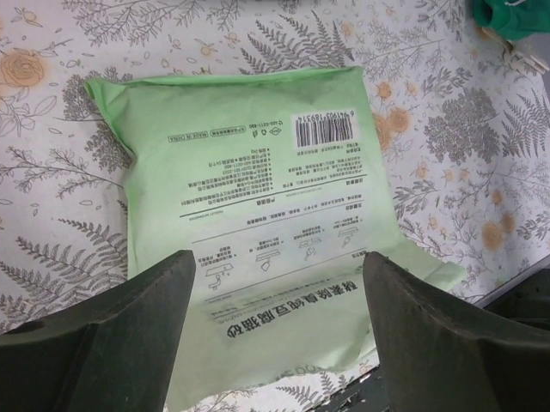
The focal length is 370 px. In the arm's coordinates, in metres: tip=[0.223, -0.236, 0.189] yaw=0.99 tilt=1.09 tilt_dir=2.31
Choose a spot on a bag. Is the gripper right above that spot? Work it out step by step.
Bag: at (256, 186)
Spot straight below the gripper: (188, 263)
Error right in the picture ≈ 0.050 m
Error up in the picture ≈ 0.065 m
Picture right, in the arm's axes = (cos(yaw), sin(yaw)) = (cos(0.99), sin(0.99)) = (0.549, 0.836)
Picture up, in the arm's axes = (-sin(yaw), cos(yaw)) = (-0.836, 0.549)
Move = error right * picture right + error up * picture up = 0.050 * (0.549, 0.836) + 0.065 * (-0.836, 0.549) = (-0.027, 0.077) m
Target = tip + move = (0.223, -0.236) + (-0.027, 0.077) = (0.196, -0.159) m
Length of the move = sqrt((-0.027)^2 + 0.077^2) = 0.082 m
Lined up (within 0.02 m)? 0.082 >= 0.02, so no
